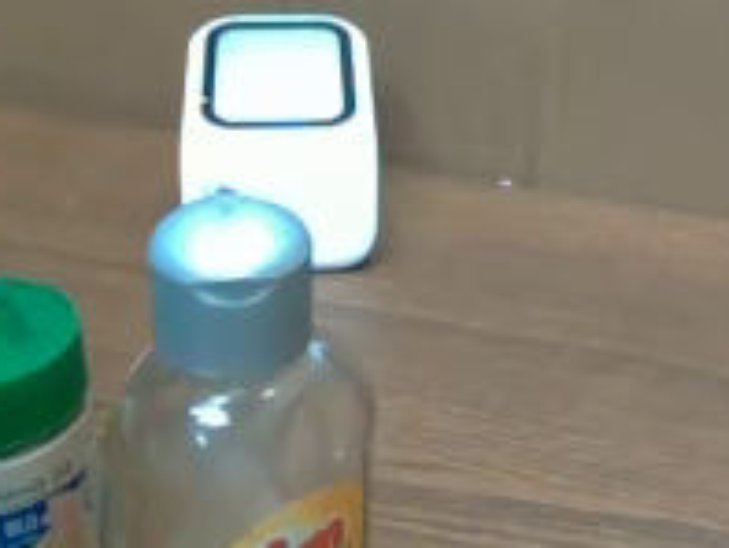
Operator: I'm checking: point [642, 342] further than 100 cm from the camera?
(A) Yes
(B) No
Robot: (B) No
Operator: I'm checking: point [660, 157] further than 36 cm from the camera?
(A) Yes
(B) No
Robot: (A) Yes
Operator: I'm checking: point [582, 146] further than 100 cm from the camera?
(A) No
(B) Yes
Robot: (A) No
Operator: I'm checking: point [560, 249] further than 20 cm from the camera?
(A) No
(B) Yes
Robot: (B) Yes
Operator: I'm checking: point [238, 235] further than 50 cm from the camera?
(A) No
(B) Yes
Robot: (A) No
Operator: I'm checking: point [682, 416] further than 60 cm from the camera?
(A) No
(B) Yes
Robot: (A) No
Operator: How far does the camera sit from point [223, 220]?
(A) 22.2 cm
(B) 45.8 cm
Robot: (A) 22.2 cm
